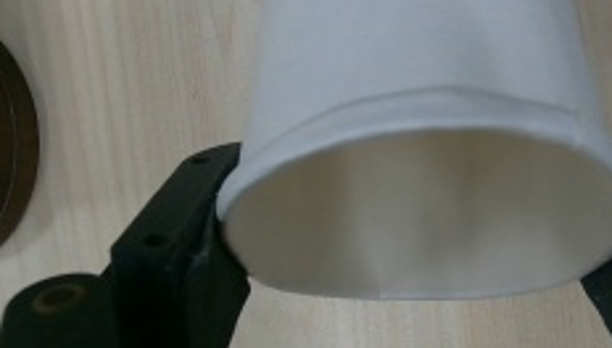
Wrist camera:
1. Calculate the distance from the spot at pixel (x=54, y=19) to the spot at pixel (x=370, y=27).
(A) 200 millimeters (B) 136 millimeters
(A)
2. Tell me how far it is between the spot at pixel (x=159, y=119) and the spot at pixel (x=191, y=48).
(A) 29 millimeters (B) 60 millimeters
(A)
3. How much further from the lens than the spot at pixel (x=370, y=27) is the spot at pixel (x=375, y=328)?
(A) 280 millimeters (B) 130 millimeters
(B)
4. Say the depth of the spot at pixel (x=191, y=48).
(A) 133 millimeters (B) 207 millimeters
(B)
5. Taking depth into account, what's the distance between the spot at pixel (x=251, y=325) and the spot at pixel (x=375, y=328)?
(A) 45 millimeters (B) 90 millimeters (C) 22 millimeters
(A)
